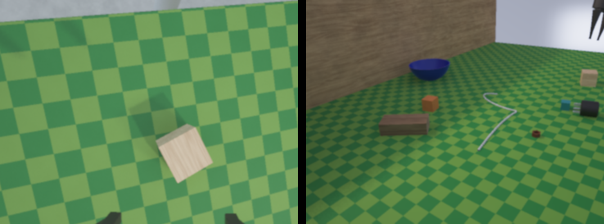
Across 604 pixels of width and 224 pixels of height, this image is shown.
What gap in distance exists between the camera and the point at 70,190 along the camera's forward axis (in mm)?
288

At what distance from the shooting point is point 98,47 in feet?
0.931

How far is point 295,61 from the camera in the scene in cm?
29.2

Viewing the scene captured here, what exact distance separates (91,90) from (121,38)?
74mm

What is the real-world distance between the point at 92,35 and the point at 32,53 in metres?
0.070

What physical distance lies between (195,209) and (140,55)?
0.718ft

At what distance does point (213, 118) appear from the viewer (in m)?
0.290

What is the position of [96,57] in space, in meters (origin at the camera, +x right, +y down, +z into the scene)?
(-0.059, -0.066, 0.284)

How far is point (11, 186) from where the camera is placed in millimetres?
286

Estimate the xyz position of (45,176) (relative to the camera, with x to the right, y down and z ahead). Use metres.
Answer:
(-0.119, 0.077, 0.287)

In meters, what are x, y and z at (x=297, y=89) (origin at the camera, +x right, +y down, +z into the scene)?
(0.222, -0.035, 0.293)

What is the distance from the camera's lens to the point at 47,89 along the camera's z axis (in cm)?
28.4

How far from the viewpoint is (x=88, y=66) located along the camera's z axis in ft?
0.932

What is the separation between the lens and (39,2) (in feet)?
3.924

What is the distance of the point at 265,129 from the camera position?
11.54 inches
